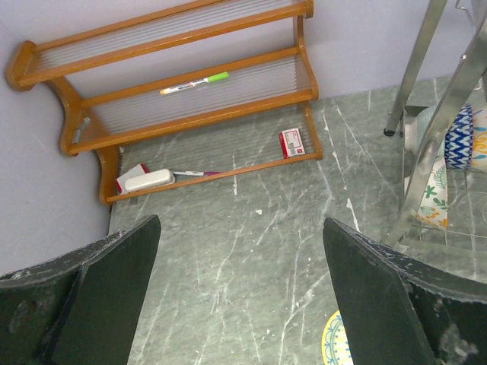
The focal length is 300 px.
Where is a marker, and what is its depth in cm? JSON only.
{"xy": [221, 76], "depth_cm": 59.7}
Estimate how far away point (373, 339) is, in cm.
9.4
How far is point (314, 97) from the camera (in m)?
0.53
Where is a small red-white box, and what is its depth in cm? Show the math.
Pixel: (290, 137)
Edge pixels: (280, 145), (301, 140)
Apparent span = √((301 - 280)² + (145 - 140)²) = 22 px
Real span ≈ 4.6 cm
Depth = focal length × real span / apparent span = 300 × 4.6 / 22 = 62.7 cm
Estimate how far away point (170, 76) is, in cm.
62.7
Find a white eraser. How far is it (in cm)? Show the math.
Pixel: (160, 178)
Edge pixels: (125, 185), (173, 175)
Apparent span = √((173 - 125)² + (185 - 175)²) = 49 px
Real span ≈ 11.0 cm
Depth = focal length × real span / apparent span = 300 × 11.0 / 49 = 67.3 cm
